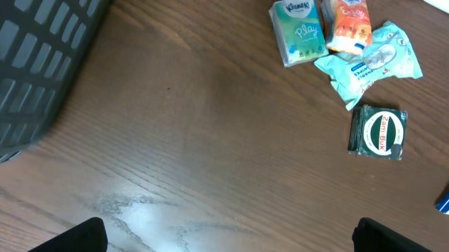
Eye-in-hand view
The distance between the camera and the snack bag @ (346, 16) comes out to 288mm.
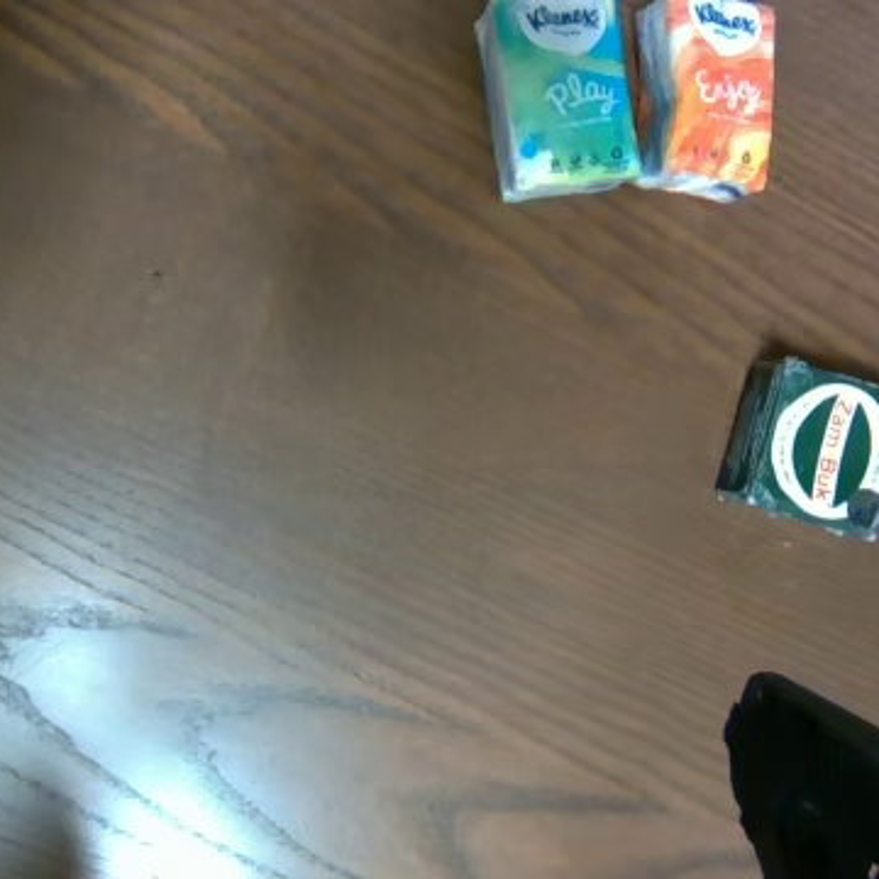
The distance between the camera and the green Kleenex pack @ (555, 50) comes out to 299mm.
